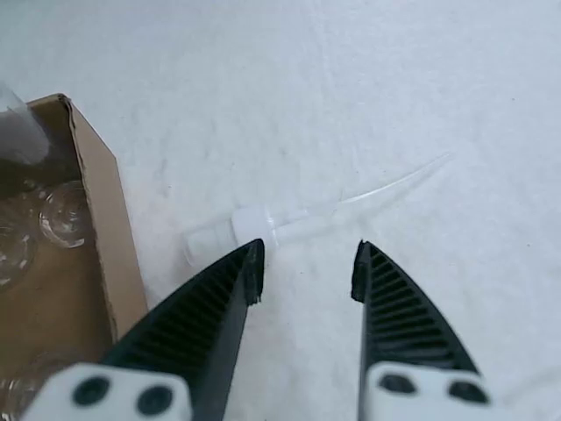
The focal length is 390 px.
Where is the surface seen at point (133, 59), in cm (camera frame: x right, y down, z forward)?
(-10.7, -10.4, 27.3)

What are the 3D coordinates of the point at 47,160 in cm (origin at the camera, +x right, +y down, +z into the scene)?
(-11.1, -2.3, 18.3)

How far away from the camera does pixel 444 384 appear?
7.6cm

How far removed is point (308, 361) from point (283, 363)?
0.037 feet

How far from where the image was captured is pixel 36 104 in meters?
0.171

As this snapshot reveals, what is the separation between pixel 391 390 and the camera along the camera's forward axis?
2.99 inches

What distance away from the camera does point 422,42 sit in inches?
10.58

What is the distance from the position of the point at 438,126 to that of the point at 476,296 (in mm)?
102

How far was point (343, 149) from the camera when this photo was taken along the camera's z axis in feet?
0.758

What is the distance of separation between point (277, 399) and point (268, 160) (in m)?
0.125

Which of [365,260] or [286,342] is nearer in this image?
[365,260]

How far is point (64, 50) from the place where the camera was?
0.914 feet

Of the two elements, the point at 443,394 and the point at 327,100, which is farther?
the point at 327,100

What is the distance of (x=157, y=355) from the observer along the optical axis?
3.45 inches

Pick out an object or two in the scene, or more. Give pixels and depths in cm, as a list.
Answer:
- cardboard box [110, 220]: 17.8 cm

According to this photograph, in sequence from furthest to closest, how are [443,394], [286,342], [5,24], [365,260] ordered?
[5,24], [286,342], [365,260], [443,394]

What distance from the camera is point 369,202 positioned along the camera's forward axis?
0.214 m

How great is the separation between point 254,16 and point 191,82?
75 mm
